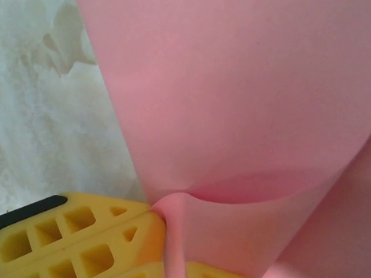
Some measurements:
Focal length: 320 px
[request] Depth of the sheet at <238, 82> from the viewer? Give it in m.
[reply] Estimated at 0.086 meters.
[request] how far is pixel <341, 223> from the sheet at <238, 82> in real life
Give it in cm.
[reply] About 4.4 centimeters.
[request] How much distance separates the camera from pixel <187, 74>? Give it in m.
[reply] Estimated at 0.097 meters.
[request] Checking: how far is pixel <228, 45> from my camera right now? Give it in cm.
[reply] 8.4 centimeters from the camera.
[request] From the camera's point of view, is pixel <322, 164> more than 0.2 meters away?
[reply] No
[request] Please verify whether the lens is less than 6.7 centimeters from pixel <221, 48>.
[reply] No
